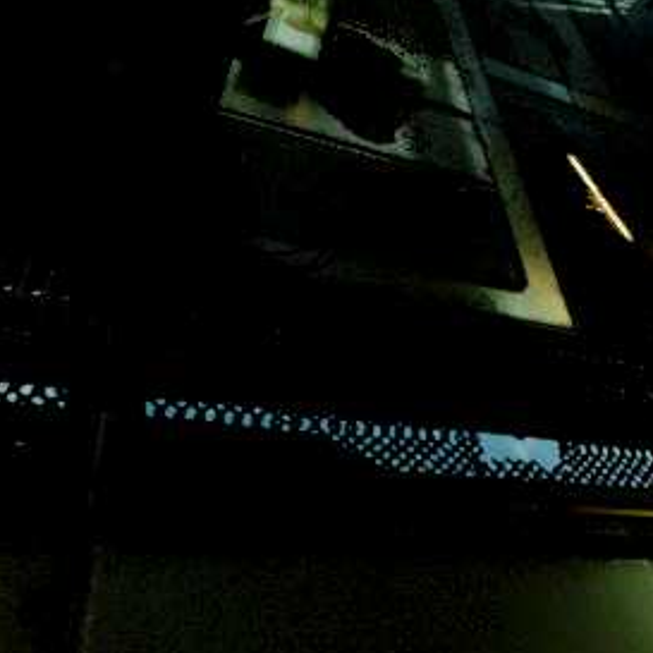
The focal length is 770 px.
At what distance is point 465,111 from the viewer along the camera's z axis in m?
5.00

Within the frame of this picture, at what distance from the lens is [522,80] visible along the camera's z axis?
715 centimetres

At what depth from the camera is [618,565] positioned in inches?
130

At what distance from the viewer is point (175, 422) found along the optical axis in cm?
288

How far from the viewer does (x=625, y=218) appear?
18.3ft

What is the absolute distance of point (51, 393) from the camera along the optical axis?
5179 millimetres

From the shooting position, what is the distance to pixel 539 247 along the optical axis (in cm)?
442

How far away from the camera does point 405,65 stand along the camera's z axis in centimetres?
504
